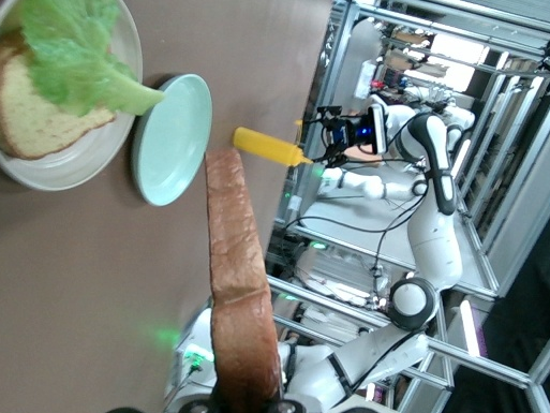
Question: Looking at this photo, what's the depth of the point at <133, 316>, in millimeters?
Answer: That's 732 mm.

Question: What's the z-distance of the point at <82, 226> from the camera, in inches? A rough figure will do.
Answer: 20 in, roughly.

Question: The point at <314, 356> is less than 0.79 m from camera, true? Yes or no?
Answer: No.

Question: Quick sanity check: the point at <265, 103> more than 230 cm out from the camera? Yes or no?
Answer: No.

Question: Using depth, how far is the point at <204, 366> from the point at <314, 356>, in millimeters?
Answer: Estimated: 304 mm.

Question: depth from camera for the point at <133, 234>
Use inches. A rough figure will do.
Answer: Roughly 25 in.

